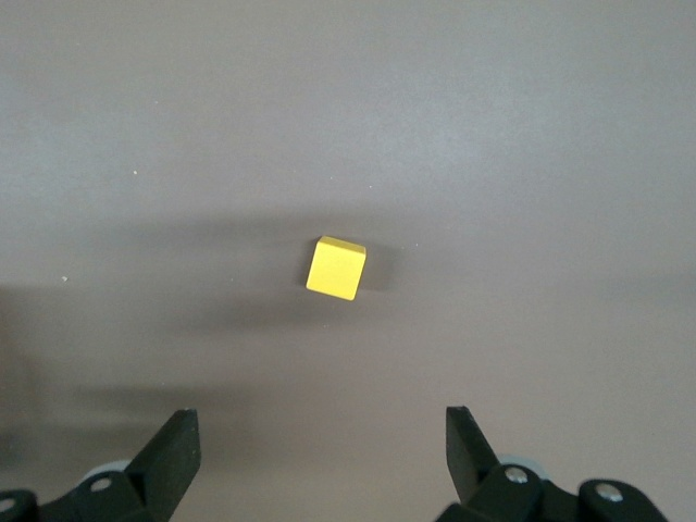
Q: Along the viewing direction, how far away is the block at pixel [339, 260]?
A: 31 inches B: 5 inches C: 16 inches D: 9 inches
A: C
